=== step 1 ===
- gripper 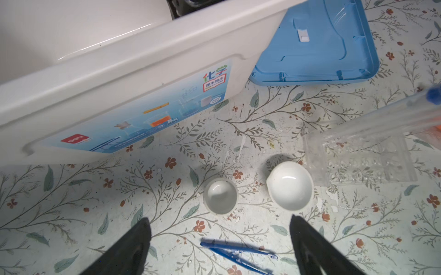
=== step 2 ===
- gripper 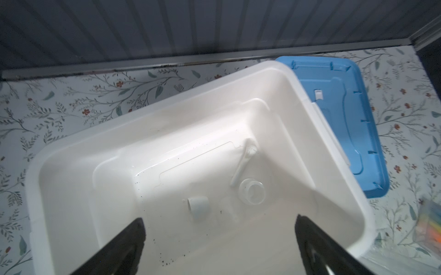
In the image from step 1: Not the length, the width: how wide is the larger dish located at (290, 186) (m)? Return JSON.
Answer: {"value_m": 0.065}
